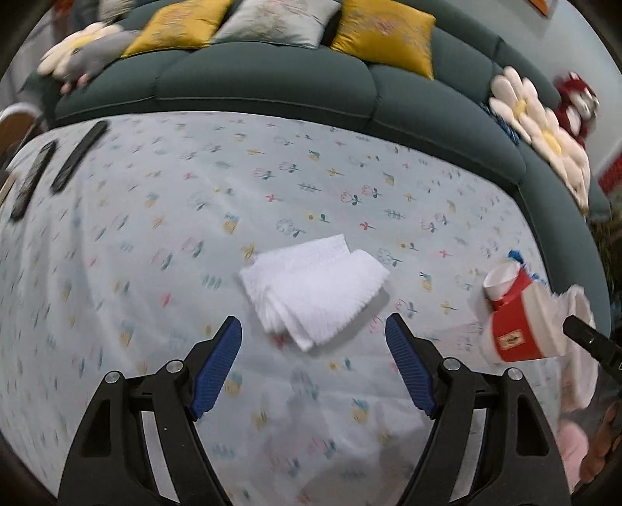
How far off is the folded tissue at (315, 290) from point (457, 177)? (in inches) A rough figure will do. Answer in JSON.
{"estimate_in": 12}

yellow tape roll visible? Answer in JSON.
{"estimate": false}

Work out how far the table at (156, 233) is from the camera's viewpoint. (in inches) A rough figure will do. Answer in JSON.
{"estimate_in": 7}

